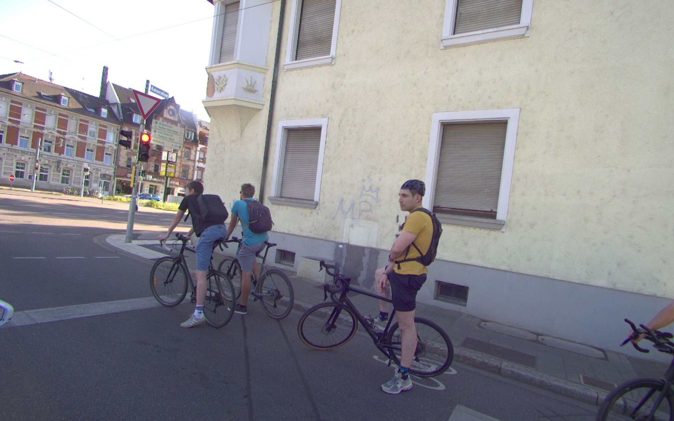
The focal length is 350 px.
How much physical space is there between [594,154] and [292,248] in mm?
6140

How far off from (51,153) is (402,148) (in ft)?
190

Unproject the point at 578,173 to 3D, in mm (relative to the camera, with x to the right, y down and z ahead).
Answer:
(3866, -725, 5584)

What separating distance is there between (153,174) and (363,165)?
6019 cm

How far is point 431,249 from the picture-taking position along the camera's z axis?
3.27 meters

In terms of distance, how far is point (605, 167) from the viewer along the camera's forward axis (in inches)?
212

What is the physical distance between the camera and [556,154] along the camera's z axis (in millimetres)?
5738

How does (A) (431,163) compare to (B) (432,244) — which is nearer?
(B) (432,244)

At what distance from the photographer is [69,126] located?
49.0 m

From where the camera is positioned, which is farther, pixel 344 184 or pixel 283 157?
pixel 283 157

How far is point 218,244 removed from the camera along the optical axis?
446cm

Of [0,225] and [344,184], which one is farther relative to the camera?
[0,225]

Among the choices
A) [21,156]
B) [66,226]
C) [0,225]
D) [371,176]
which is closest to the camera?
[371,176]

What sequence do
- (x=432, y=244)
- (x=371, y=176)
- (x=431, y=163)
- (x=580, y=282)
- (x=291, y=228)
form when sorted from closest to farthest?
1. (x=432, y=244)
2. (x=580, y=282)
3. (x=431, y=163)
4. (x=371, y=176)
5. (x=291, y=228)

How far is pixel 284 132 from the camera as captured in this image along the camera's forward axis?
888 centimetres

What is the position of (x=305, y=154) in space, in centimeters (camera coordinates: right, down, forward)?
(-83, -156, 863)

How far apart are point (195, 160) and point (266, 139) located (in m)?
63.3

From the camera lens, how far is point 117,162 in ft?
179

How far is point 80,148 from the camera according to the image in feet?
165

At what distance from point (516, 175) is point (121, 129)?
62.6 m

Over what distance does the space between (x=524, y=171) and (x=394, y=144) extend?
2.52 meters

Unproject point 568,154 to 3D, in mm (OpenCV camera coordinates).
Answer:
(3753, -1030, 5656)

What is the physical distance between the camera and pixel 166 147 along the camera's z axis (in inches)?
422
